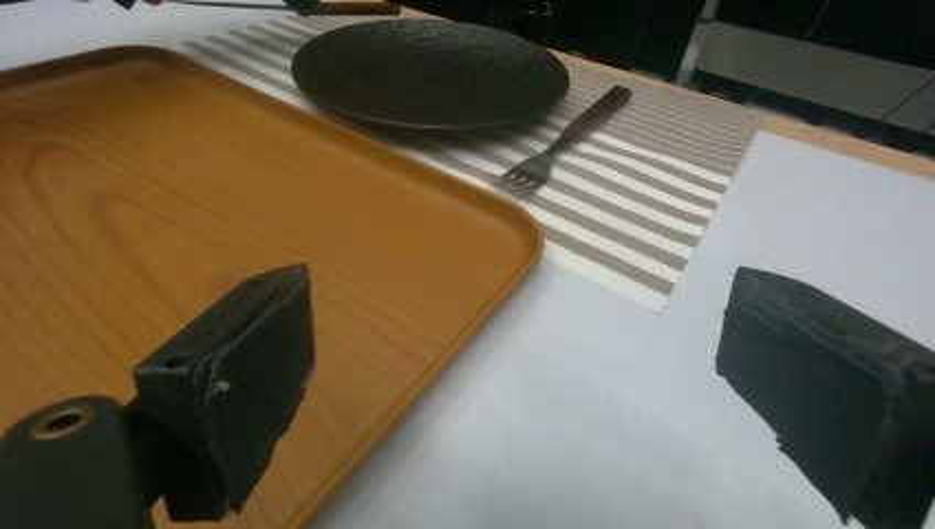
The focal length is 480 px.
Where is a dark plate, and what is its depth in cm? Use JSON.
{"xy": [424, 73], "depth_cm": 38.8}
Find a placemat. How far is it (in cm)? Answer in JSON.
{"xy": [625, 203], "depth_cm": 28.8}
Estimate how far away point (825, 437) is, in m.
0.068
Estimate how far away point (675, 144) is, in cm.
34.8
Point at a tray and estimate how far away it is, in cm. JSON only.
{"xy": [184, 186], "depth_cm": 26.6}
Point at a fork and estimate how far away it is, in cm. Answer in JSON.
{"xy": [530, 173], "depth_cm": 30.3}
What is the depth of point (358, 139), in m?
0.298
